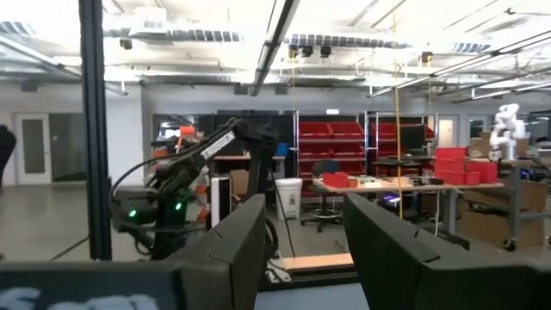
The spot at pixel (527, 246) appears at a camera distance of 3.04 metres.
The photo places the spot at pixel (453, 43) at a depth of 4.09 metres.
The direct distance between the spot at pixel (219, 95) and the spot at pixel (453, 43) works out to 3.76 metres.
The distance between the lens and the spot at pixel (219, 95) is 4.87 metres.
Measured from the camera, the closer of the spot at pixel (100, 81) and the spot at pixel (170, 103) is the spot at pixel (100, 81).
The camera depth at the spot at pixel (241, 184) is 4.10 metres.
In this image, the depth of the spot at pixel (390, 89) is roughly 4.98 metres.
